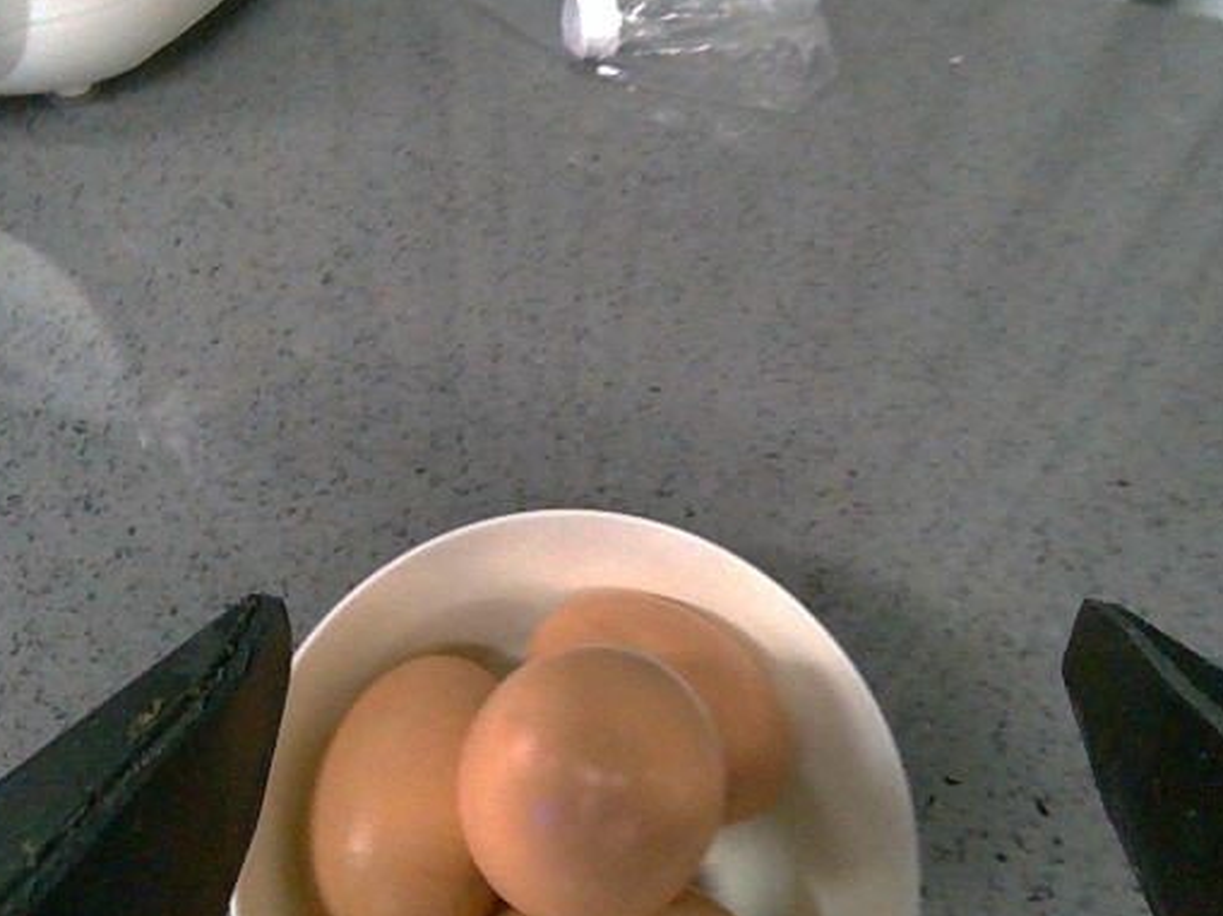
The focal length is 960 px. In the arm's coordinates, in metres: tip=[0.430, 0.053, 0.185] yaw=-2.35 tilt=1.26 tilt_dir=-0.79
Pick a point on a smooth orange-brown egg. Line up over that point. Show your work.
Smooth orange-brown egg: at (592, 756)
Going straight down, the gripper lands at: (621, 804)
Error right in the image ≈ -0.004 m
Error up in the image ≈ 0.006 m
Image right, in the arm's axes = (cos(yaw), sin(yaw)) = (cos(-2.35), sin(-2.35)) = (-0.703, -0.711)
Image up, in the arm's axes = (-sin(yaw), cos(yaw)) = (0.711, -0.703)
Move = error right × image right + error up × image up = -0.004 × (-0.703, -0.711) + 0.006 × (0.711, -0.703) = (0.007, -0.001) m
Target = tip + move = (0.430, 0.053) + (0.007, -0.001) = (0.437, 0.052) m
Distance to move = √(0.007² + (-0.001)²) = 0.007 m
Already lined up (within 0.02 m)? 0.007 < 0.02, so yes
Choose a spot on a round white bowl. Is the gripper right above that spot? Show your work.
Round white bowl: at (820, 871)
Going straight down, the gripper lands at: (621, 804)
Error right in the image ≈ 0.042 m
Error up in the image ≈ 0.007 m, ignoring height (the point only appears below the landing spot because of the viewpoint)
Image right, in the arm's axes = (cos(yaw), sin(yaw)) = (cos(-2.35), sin(-2.35)) = (-0.703, -0.711)
Image up, in the arm's axes = (-sin(yaw), cos(yaw)) = (0.711, -0.703)
Move = error right × image right + error up × image up = 0.042 × (-0.703, -0.711) + 0.007 × (0.711, -0.703) = (-0.025, -0.035) m
Target = tip + move = (0.430, 0.053) + (-0.025, -0.035) = (0.405, 0.018) m
Distance to move = √((-0.025)² + (-0.035)²) = 0.043 m
Lined up (within 0.02 m)? 0.043 ≥ 0.02, so no
